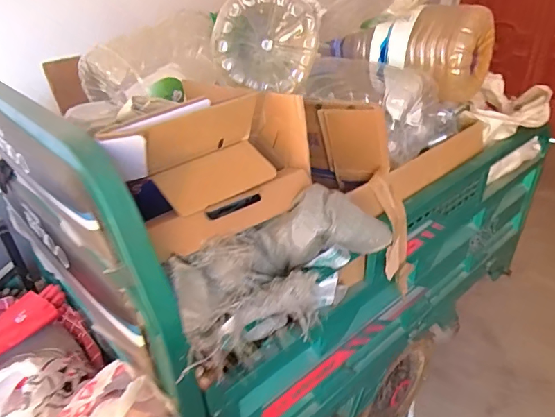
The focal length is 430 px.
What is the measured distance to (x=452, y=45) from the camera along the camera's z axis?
1.015 meters

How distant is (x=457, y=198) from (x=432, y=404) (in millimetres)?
943

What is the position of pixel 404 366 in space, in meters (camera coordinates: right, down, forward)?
(0.433, 0.541, 1.445)

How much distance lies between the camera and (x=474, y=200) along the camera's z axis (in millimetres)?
1223

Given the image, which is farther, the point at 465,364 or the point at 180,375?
the point at 465,364

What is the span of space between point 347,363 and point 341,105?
62.3cm

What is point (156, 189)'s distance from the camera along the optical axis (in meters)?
0.710

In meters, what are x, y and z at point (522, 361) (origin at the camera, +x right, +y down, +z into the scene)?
(1.039, 0.651, 1.798)

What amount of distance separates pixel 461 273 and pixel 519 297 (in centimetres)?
100.3

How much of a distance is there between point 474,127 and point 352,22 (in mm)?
459

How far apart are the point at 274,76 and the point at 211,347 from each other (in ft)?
1.816

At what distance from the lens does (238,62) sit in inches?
34.64

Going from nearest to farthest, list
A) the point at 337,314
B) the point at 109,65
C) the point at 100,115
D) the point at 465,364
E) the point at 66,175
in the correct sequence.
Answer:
1. the point at 66,175
2. the point at 100,115
3. the point at 337,314
4. the point at 109,65
5. the point at 465,364

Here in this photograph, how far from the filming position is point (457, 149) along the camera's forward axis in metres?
1.200

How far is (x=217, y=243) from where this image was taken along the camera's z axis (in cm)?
65.5

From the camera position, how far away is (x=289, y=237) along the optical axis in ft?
2.309

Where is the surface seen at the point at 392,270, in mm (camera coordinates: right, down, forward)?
(259, 140, 966)

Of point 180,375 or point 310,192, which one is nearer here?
point 180,375

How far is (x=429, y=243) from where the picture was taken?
1.107 m

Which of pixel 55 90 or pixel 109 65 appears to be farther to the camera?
pixel 55 90

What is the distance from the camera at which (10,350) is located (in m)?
1.104

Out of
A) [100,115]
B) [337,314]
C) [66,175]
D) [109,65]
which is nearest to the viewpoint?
[66,175]

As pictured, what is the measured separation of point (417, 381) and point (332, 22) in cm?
125.5
